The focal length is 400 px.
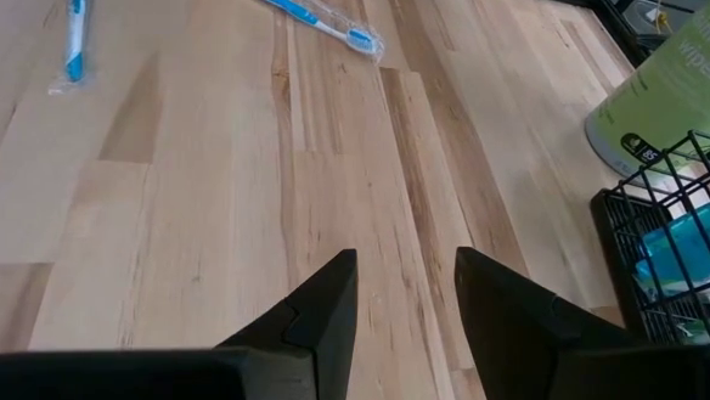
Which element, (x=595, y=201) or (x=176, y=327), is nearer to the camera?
(x=176, y=327)

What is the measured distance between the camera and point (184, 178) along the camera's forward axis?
266 millimetres

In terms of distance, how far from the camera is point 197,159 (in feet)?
0.91

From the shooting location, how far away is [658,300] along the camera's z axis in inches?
11.35

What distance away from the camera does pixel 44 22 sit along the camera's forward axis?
305 mm

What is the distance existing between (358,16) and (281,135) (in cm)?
19.8

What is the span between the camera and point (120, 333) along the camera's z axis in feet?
0.69

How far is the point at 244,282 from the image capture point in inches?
9.43

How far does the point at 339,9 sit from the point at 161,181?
27.4cm

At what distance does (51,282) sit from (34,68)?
16.4 cm

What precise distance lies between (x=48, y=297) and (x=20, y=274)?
0.02 meters

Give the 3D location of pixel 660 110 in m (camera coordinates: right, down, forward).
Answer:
(0.279, -0.082, 0.341)

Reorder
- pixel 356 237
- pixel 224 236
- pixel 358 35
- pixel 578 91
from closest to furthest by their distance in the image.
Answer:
pixel 224 236 < pixel 356 237 < pixel 358 35 < pixel 578 91

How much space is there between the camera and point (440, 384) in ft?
0.78

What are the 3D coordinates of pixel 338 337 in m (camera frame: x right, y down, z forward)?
(-0.003, 0.026, 0.075)

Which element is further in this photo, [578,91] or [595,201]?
[578,91]

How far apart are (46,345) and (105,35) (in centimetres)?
23.6

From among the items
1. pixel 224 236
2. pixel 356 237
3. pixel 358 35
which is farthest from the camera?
pixel 358 35

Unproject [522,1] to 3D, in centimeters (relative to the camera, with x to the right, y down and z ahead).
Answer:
(24.4, -29.0, 55.6)

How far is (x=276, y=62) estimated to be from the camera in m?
0.35

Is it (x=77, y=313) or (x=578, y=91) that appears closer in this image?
(x=77, y=313)

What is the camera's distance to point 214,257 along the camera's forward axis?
0.24 metres

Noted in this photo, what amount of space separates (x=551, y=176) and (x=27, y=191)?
1.311ft
